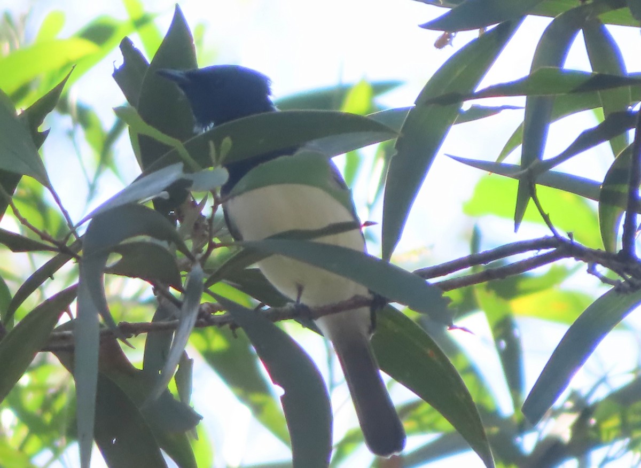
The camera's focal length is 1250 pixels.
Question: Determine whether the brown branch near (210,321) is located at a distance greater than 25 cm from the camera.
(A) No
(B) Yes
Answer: B

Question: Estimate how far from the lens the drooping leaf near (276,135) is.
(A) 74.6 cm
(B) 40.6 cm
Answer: B

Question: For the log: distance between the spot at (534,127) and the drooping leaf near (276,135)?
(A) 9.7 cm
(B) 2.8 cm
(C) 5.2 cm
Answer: A

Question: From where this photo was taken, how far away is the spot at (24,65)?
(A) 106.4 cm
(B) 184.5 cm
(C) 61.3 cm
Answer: C

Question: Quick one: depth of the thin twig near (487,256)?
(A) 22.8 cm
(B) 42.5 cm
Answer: B

